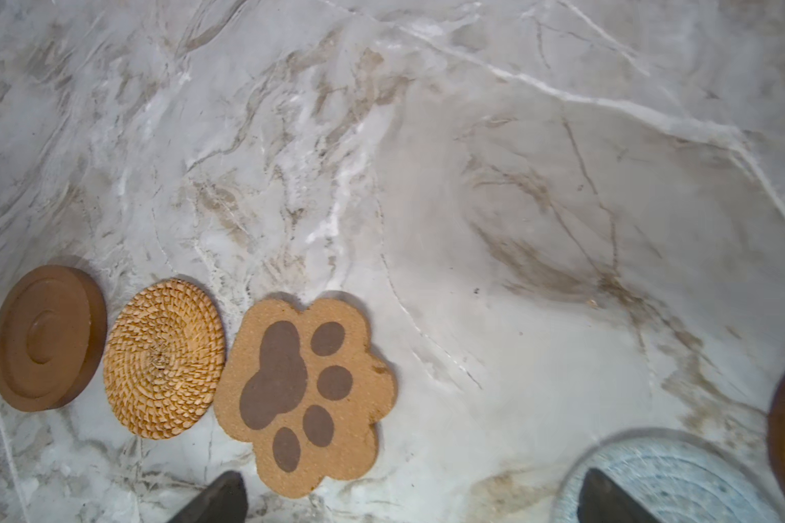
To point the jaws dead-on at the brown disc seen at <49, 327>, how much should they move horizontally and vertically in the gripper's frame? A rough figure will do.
The in-plane displacement from the gripper axis to the brown disc seen at <49, 327> amounts to 29 centimetres to the left and 6 centimetres down.
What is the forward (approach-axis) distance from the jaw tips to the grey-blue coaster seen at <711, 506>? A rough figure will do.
4 centimetres in the pointing direction.
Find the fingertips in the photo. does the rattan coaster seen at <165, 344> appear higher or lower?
The rattan coaster seen at <165, 344> is higher in the photo.
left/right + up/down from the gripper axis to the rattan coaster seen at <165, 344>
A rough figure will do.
Move 18 centimetres to the left and 6 centimetres down.
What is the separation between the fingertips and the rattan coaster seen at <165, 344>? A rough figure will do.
I'd put it at 24 centimetres.
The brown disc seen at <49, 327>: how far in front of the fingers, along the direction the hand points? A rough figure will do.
It's 18 centimetres.
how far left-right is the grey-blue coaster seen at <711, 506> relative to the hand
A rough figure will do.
Roughly 14 centimetres to the right.
